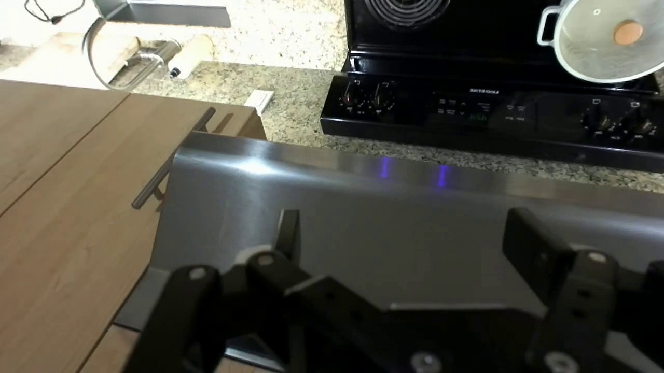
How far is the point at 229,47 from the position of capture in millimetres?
1307

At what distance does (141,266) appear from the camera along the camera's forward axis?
44.9 centimetres

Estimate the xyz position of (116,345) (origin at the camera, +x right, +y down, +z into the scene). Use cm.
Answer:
(-22.1, 16.1, 38.6)

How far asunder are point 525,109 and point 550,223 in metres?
0.70

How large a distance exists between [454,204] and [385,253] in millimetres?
77

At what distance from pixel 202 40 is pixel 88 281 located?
1.06 m

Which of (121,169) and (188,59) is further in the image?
(188,59)

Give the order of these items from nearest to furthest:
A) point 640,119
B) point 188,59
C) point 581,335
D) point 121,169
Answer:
1. point 581,335
2. point 121,169
3. point 640,119
4. point 188,59

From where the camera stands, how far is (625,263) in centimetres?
28.4

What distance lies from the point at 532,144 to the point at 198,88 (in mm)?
1001

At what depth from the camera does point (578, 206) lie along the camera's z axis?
279mm

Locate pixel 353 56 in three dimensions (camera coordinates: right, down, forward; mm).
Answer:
(53, -375, 1090)

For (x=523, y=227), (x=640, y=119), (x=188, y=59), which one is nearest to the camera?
(x=523, y=227)

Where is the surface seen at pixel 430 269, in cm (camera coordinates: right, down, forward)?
(8.3, 7.1, 32.8)

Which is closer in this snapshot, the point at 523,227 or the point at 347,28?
the point at 523,227

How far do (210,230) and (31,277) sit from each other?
0.25m

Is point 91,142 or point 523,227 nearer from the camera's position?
point 523,227

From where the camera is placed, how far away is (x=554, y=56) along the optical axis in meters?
0.96

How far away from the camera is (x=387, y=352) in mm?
71

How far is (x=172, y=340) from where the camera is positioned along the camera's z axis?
0.08 metres

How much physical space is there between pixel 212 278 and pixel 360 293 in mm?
269

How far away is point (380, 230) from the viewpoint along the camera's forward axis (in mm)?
327

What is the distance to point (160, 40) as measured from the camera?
136.3cm
